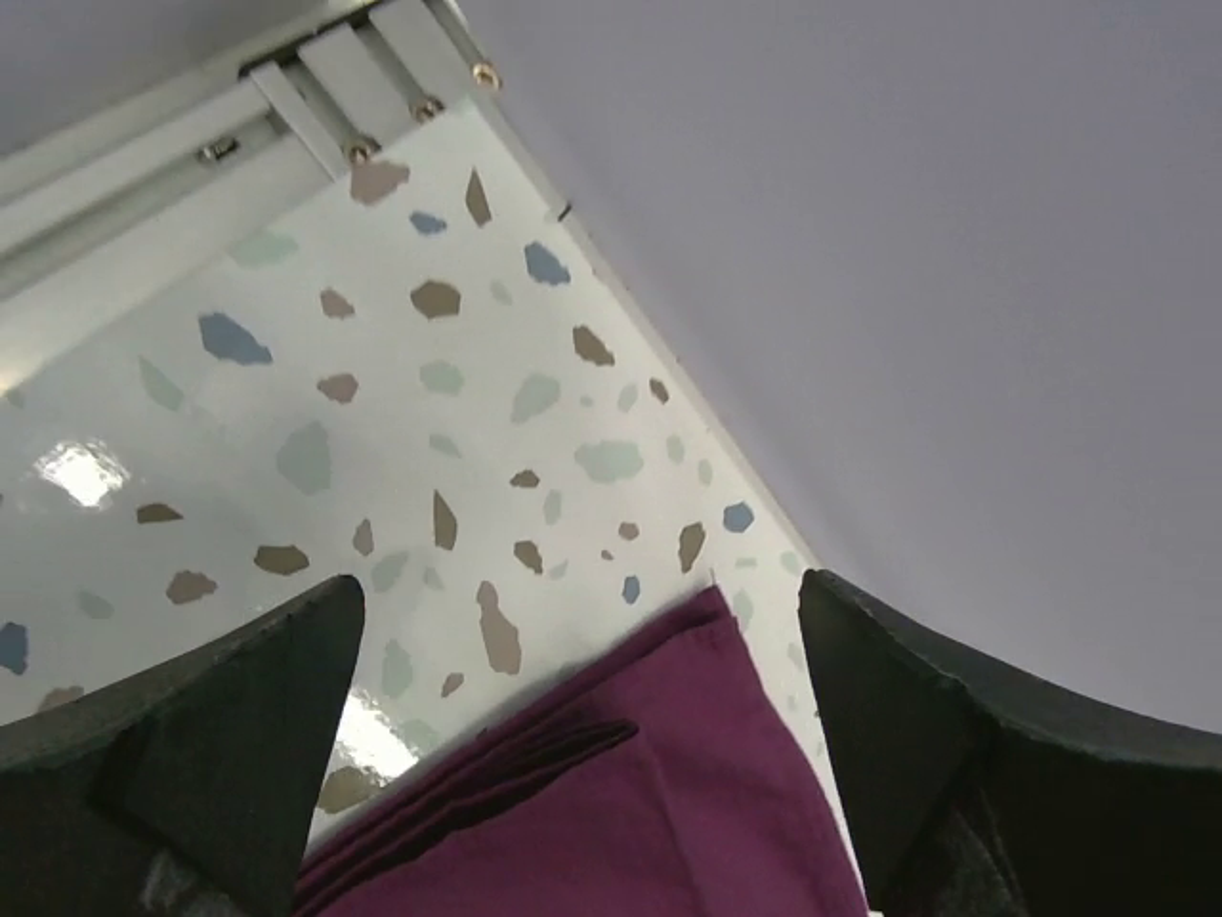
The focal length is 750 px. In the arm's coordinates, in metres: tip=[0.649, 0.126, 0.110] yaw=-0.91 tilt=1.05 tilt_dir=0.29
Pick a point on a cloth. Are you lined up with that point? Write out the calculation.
Cloth: at (652, 791)
Going straight down, the gripper lands at: (426, 571)
Error right in the image ≈ 0.081 m
Error up in the image ≈ -0.078 m
Image right, in the arm's axes = (cos(yaw), sin(yaw)) = (cos(-0.91), sin(-0.91)) = (0.614, -0.790)
Image up, in the arm's axes = (-sin(yaw), cos(yaw)) = (0.790, 0.614)
Move = error right × image right + error up × image up = 0.081 × (0.614, -0.790) + (-0.078) × (0.790, 0.614) = (-0.012, -0.112) m
Target = tip + move = (0.649, 0.126) + (-0.012, -0.112) = (0.637, 0.014) m
Distance to move = √((-0.012)² + (-0.112)²) = 0.113 m
Lined up (within 0.02 m)? 0.113 ≥ 0.02, so no
